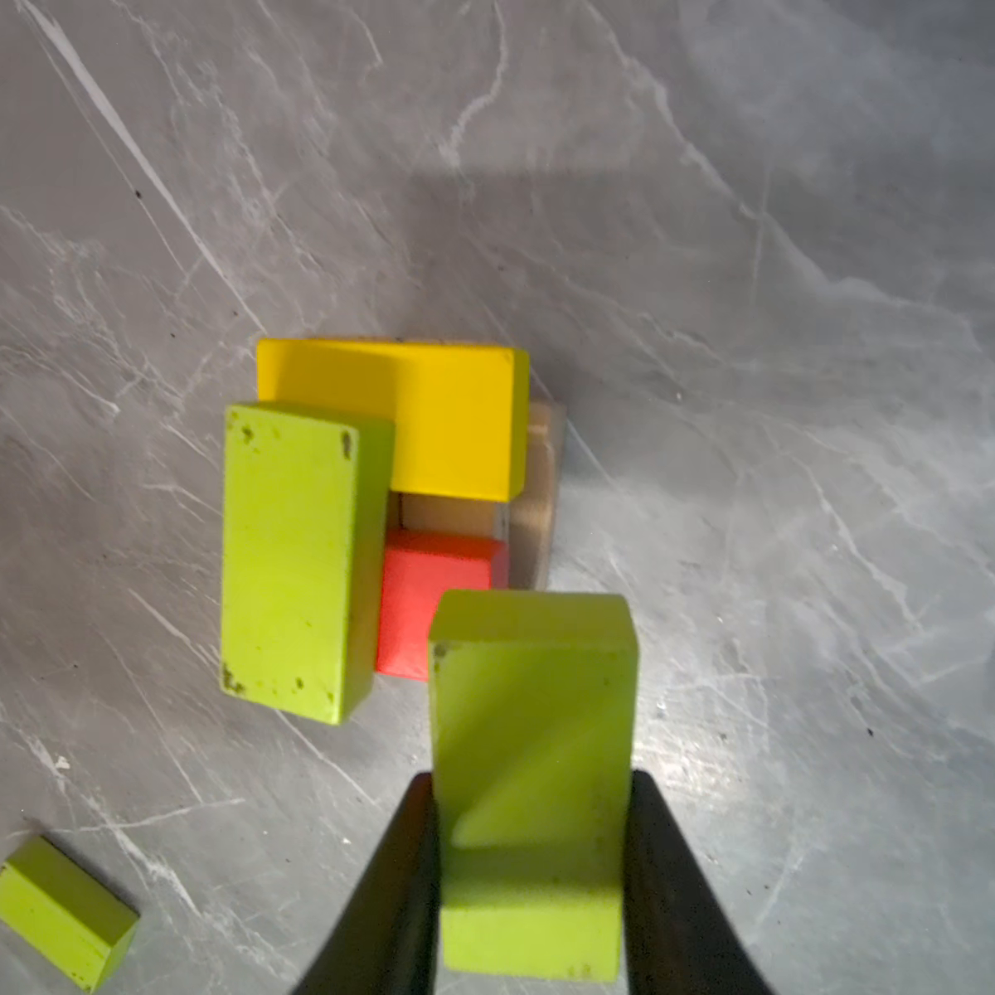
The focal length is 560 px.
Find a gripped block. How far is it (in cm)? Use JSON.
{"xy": [531, 689], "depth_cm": 7.8}
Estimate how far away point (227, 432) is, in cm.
11.3
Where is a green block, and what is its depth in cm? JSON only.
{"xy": [531, 776], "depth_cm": 8.1}
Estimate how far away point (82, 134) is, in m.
0.194
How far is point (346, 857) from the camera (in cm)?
21.8
